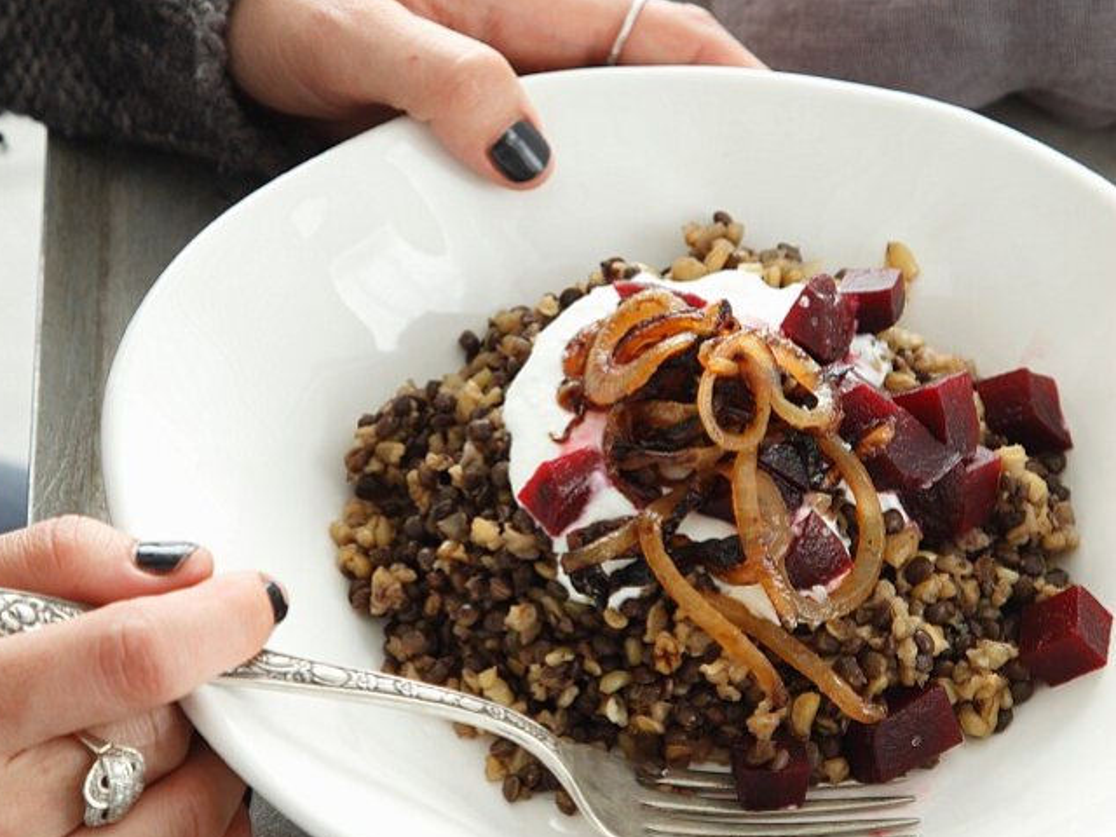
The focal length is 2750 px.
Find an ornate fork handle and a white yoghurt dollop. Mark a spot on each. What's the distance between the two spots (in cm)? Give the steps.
Ornate fork handle: pixel (295, 673), depth ~ 50.8 cm
White yoghurt dollop: pixel (553, 422), depth ~ 54.9 cm
Offset in the image plane ~ 6.7 cm
Depth offset = 54.9 - 50.8 = 4.1 cm
Total distance = sqrt(offset in the image plane**2 + depth offset**2) = sqrt(6.7**2 + 4.1**2) = 7.9 cm
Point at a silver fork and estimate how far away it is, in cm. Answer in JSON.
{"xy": [581, 771], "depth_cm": 53.1}
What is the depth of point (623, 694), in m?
0.538
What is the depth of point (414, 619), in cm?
55.6
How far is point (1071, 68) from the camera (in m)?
0.665
